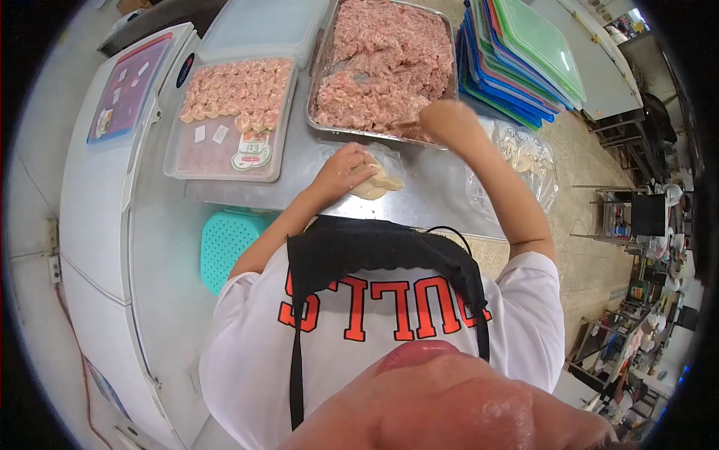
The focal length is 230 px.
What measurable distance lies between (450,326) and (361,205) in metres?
0.357

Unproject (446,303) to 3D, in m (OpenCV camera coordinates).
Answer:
(0.093, 0.080, 0.223)

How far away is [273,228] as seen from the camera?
1.264 feet

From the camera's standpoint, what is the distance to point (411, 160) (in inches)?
20.39

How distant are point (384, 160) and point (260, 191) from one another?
29.5 centimetres

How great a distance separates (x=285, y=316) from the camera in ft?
0.679

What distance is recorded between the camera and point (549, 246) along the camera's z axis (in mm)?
277

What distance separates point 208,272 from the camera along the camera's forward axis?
722mm

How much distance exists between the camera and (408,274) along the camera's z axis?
0.255 meters

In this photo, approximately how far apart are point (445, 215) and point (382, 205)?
0.524ft

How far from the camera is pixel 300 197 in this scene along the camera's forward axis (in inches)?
15.61

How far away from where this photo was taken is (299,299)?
0.688 feet

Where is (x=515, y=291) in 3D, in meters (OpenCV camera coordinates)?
(0.189, 0.077, 0.223)

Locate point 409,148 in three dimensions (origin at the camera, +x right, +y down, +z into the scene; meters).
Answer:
(0.119, -0.186, 0.510)

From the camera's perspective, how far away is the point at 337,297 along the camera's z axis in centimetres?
22.9
